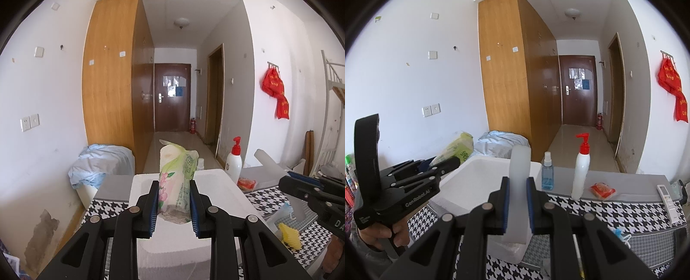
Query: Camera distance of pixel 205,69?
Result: 2.559 m
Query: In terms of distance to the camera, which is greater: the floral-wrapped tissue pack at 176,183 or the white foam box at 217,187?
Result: The white foam box
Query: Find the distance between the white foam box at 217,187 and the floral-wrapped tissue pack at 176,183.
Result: 0.153 m
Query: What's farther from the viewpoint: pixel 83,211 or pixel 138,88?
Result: Pixel 138,88
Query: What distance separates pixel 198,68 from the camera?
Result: 3.068 m
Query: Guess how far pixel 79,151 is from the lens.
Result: 1.144 m
